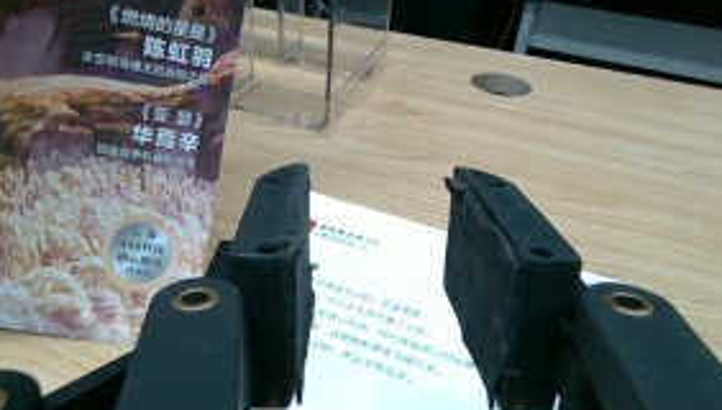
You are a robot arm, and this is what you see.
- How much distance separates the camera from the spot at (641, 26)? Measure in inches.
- 67.4 in
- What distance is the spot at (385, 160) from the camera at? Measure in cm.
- 34.5 cm
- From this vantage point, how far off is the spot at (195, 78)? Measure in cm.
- 19.6 cm
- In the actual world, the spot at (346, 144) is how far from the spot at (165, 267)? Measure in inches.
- 6.7 in
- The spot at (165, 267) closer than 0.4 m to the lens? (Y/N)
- Y
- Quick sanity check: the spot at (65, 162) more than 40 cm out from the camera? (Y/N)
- N
